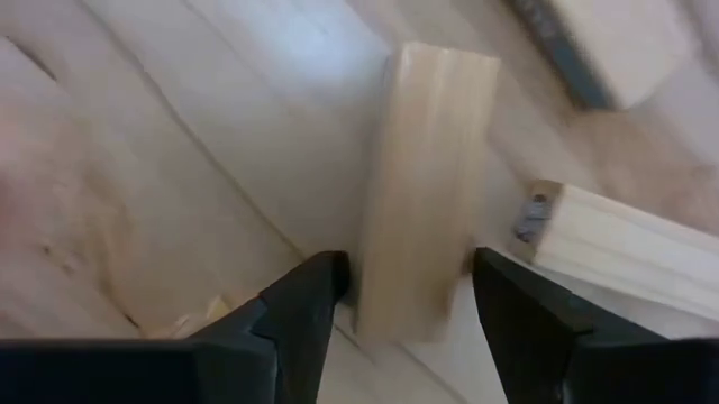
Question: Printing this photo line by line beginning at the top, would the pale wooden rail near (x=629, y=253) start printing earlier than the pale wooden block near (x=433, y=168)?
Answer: no

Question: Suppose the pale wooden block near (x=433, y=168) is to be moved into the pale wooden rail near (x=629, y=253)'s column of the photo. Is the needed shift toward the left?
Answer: no

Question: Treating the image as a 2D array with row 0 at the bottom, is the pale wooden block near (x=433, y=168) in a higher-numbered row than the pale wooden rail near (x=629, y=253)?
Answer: yes

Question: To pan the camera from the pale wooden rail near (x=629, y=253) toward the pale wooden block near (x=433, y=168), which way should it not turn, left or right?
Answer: right

